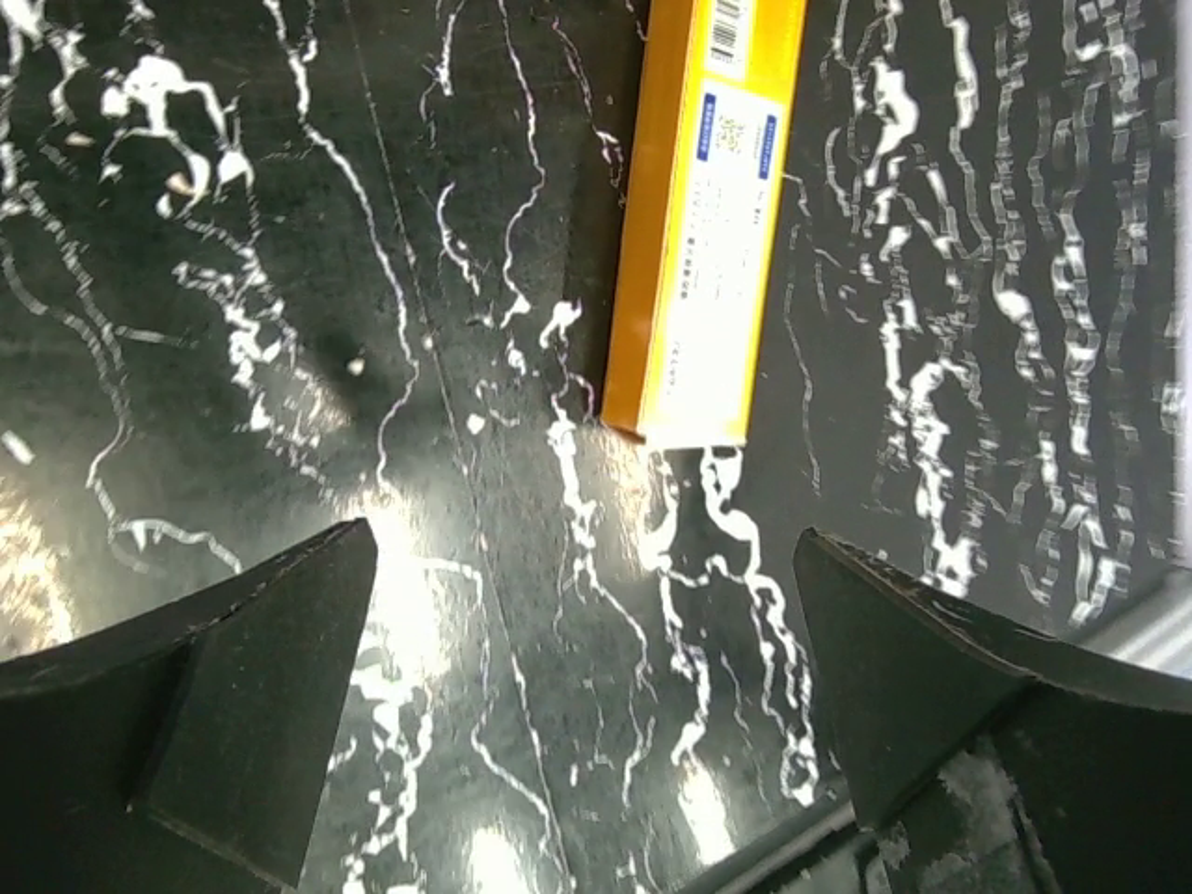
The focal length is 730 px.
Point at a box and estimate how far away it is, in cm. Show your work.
Pixel: (721, 56)
Edges: (626, 209), (772, 229)
Size in pixels = sqrt((772 - 626)^2 + (229 - 209)^2) = 147 px
Actual size ≈ 5.7 cm
Depth = focal length * actual size / size in pixels = 730 * 5.7 / 147 = 28.3 cm
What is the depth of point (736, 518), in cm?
34.6
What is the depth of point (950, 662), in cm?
8.8
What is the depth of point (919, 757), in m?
0.096
